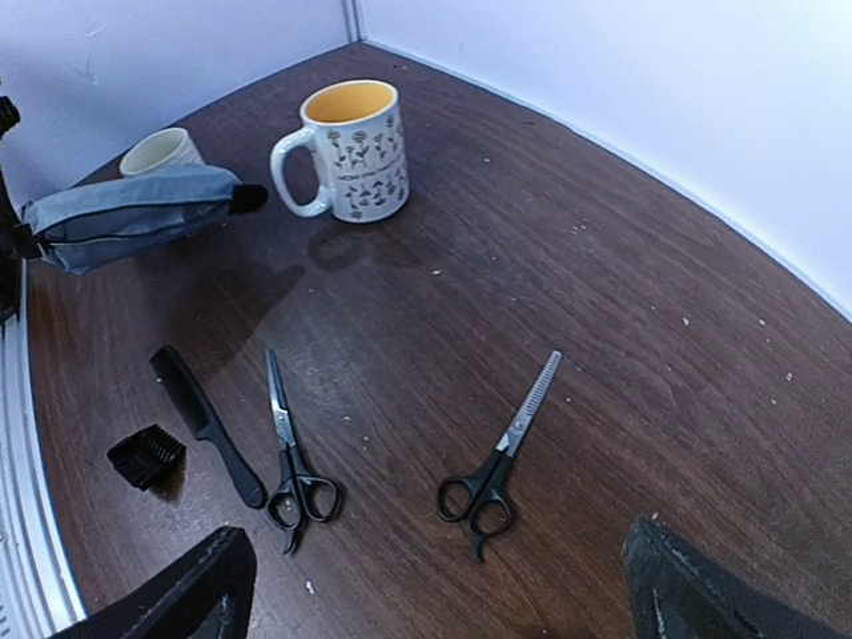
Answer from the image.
If the gripper shifted slightly left, as seen from its camera, would its distance to the printed mug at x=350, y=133 become smaller or larger? Return JSON.
Answer:
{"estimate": "smaller"}
In the camera image, does the printed mug fail to be on the gripper's left? Return JSON.
Answer:
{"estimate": "no"}
